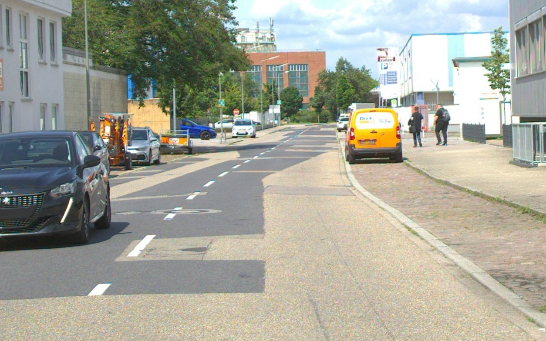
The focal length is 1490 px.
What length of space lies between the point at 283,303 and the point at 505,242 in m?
7.03

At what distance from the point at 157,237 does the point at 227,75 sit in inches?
2389

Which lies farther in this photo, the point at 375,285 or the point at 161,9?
the point at 161,9

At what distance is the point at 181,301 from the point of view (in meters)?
12.5

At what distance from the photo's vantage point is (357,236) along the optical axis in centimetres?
1973

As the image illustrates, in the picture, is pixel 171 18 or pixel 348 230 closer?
pixel 348 230

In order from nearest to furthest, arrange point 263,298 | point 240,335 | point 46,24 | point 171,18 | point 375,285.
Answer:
point 240,335, point 263,298, point 375,285, point 46,24, point 171,18

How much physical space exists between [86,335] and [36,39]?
41489 millimetres

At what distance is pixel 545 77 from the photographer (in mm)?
45661

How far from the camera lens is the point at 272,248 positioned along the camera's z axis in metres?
17.6

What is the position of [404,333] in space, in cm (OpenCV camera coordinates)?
(95, 117, 1083)

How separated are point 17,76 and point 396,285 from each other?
35.5 metres

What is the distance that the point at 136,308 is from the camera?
39.7ft

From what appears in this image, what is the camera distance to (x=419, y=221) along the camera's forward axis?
72.9ft

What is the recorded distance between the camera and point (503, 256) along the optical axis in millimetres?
16772

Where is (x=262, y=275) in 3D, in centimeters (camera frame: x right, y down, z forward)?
(-11, 102, 1456)

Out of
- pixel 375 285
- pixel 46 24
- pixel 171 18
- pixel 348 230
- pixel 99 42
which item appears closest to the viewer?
pixel 375 285

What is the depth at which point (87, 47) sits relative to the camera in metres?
65.8

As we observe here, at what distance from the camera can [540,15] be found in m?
46.4

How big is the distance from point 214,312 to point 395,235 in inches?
337

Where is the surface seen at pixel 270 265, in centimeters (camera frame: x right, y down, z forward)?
(-3, 99, 1564)

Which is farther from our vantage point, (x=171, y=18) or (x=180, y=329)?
(x=171, y=18)

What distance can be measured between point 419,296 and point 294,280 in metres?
1.43
